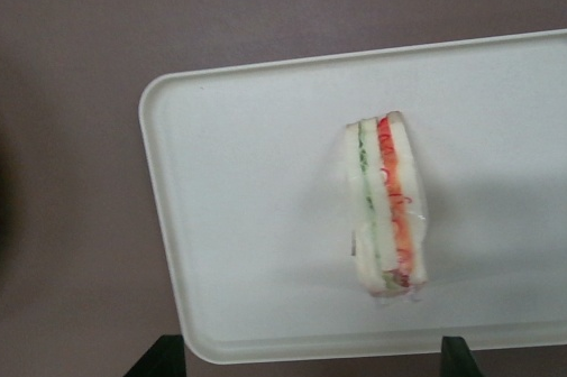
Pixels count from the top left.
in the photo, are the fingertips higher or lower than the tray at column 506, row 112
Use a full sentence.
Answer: In the photo, the fingertips appear lower than the tray at column 506, row 112.
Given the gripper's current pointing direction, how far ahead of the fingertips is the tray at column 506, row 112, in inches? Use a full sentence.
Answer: Depth-wise, along the approach, the tray at column 506, row 112 lies in front of the fingers by 8.1 inches.
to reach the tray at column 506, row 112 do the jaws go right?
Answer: Yep
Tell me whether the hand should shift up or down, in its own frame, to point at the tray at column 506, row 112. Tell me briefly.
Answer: Shift up.
